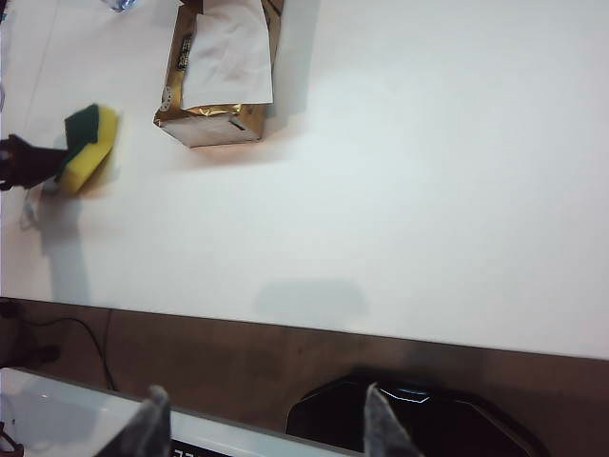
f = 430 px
Compute the distance from the fingertips to the cardboard box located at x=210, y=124. I need it in cm. Tell me briefly. About 35 centimetres from the cardboard box.
